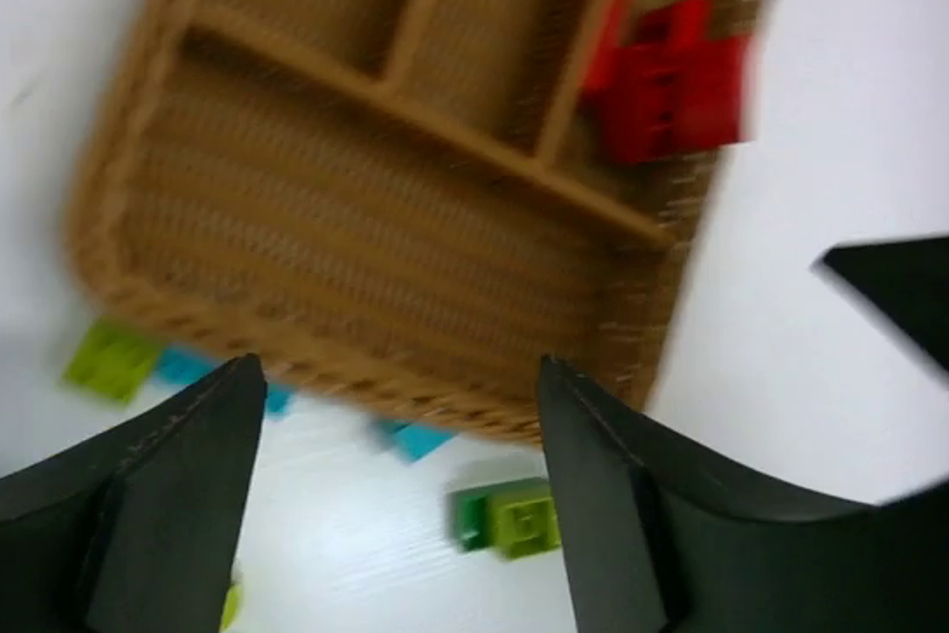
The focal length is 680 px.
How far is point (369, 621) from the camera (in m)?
0.367
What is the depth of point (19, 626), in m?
0.062
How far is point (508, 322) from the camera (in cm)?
38.4
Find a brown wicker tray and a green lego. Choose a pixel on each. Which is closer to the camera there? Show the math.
Brown wicker tray: pixel (343, 181), depth ≈ 34.3 cm
Green lego: pixel (115, 357), depth ≈ 29.7 cm
Compare the depths: 29.7 < 34.3
Closer to the camera: green lego
